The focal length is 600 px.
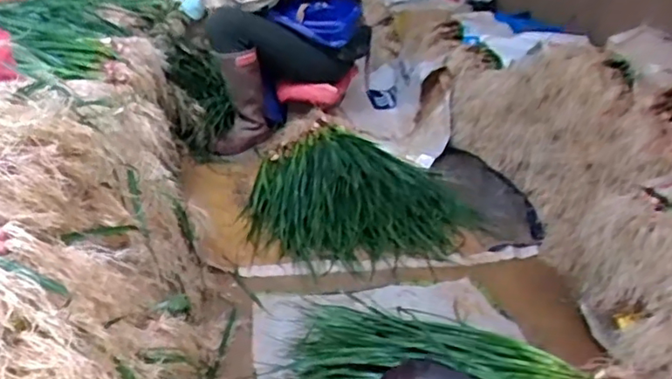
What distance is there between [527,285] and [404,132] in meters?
0.866

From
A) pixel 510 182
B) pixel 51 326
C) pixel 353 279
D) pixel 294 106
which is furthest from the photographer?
pixel 294 106

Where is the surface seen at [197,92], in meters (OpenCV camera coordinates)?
(-0.453, -0.318, 1.976)

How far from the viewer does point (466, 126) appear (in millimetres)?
1992

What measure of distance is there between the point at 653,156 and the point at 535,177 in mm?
361

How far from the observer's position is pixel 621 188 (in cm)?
137.7

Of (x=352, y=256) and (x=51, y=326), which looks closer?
(x=51, y=326)

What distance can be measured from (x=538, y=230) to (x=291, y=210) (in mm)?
656

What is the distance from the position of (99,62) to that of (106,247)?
0.813 meters

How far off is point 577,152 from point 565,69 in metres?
0.248

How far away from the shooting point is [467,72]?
7.078 feet

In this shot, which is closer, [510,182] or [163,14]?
[510,182]

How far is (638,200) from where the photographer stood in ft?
3.938

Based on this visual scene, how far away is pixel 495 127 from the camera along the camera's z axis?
1.906 m

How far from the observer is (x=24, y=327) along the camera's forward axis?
1.863 feet

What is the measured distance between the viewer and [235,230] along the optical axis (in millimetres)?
1492

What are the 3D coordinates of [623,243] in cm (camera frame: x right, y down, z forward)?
(55.7, 10.4, 117.0)

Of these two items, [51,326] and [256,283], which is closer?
[51,326]

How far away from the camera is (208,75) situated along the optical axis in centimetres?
204.7

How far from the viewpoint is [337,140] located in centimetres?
177.9

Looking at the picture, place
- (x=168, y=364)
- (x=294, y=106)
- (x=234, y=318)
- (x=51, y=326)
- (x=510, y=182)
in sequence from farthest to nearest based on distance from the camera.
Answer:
(x=294, y=106) → (x=510, y=182) → (x=234, y=318) → (x=168, y=364) → (x=51, y=326)

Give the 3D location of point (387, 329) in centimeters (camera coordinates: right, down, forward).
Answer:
(9.6, 25.8, 111.4)

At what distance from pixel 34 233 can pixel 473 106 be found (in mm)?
1603
